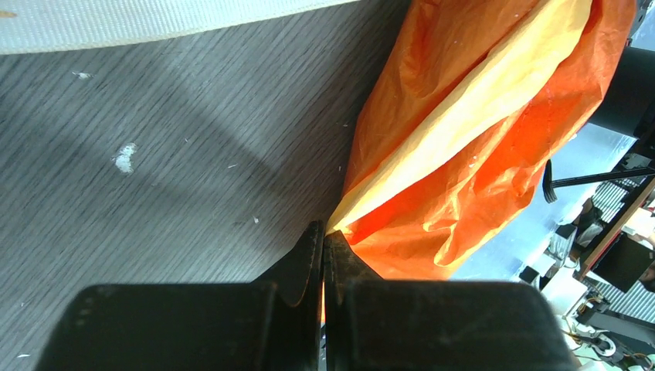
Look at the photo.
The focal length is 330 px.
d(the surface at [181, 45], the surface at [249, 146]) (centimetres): 4
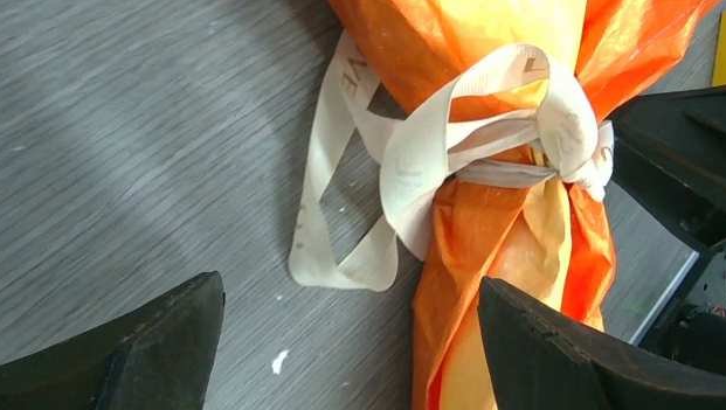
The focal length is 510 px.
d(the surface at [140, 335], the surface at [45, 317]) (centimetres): 8
